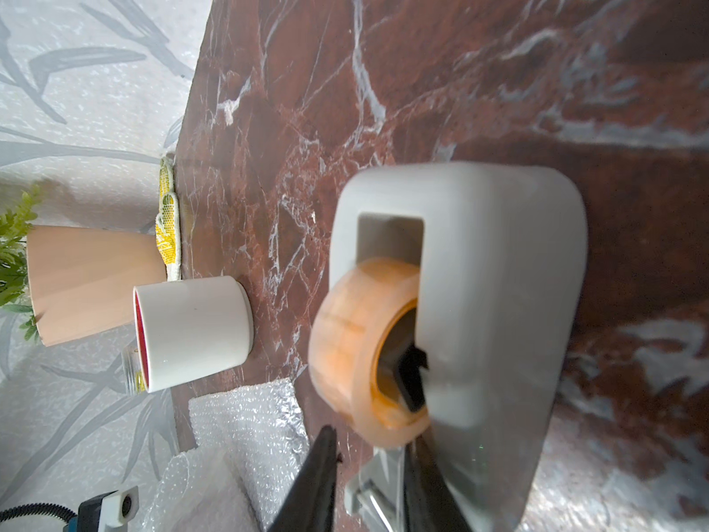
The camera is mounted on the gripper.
The distance from the camera to the spot at pixel column 671, row 279 is 6.9 cm.
Depth comparison of the spot at pixel column 311, row 462 and the spot at pixel column 203, row 104: the farther is the spot at pixel column 203, row 104.
The spot at pixel column 598, row 382 and the spot at pixel column 203, row 104 are 40.1 cm apart.
Comparing the spot at pixel column 120, row 417 and the spot at pixel column 598, row 382, the smaller distance from the camera belongs to the spot at pixel column 598, row 382.
Relative to the camera, the spot at pixel column 634, row 241 sits at a depth of 7.3 cm.
Looking through the camera, the spot at pixel column 427, row 270 is about 6.3 cm away.
